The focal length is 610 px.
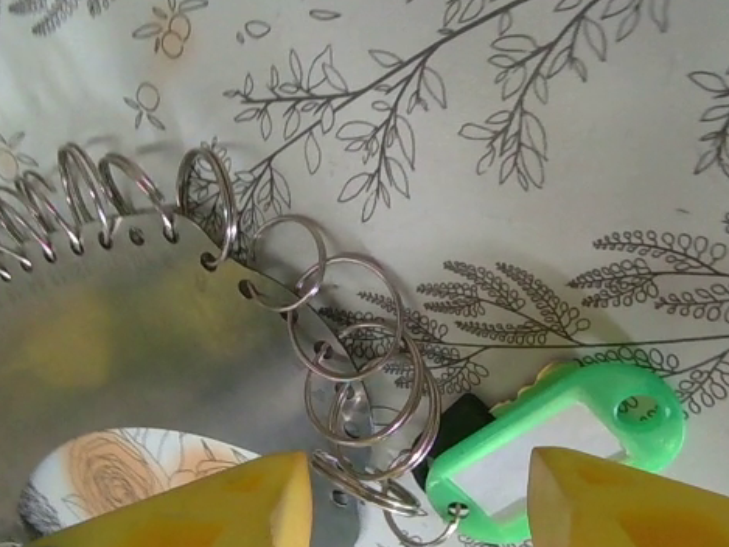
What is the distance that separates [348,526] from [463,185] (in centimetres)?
8.0

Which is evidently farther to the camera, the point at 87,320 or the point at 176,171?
the point at 87,320

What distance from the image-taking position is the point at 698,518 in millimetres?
68

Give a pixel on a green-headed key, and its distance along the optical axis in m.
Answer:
(512, 466), 0.107 m

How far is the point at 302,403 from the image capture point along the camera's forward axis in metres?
0.130

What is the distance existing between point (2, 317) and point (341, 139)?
0.383 feet

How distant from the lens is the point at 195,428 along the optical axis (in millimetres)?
149

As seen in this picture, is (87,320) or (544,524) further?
(87,320)

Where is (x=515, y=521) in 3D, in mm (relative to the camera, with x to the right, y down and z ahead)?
(27, 45, 110)

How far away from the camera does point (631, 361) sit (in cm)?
9.4

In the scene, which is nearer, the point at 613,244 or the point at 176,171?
the point at 613,244

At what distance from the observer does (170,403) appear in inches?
5.88

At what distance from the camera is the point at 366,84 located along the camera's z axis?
101 mm

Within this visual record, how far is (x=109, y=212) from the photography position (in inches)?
5.45

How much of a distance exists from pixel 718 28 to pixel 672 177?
0.067 ft

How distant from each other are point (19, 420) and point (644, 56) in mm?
184

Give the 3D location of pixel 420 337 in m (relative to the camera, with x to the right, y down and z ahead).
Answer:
(0.010, 0.012, 0.112)

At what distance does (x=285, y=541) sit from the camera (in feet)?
0.263
